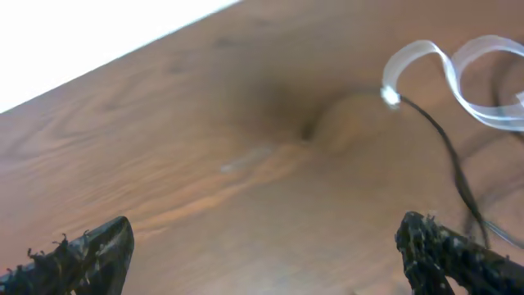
How far should the end effector advance along its axis to be level with the small plug seen at (390, 97)?
a. 18.2cm
b. 31.4cm
b
I'm aiming for the small plug seen at (390, 97): left or right from here?
a. left
b. right
b
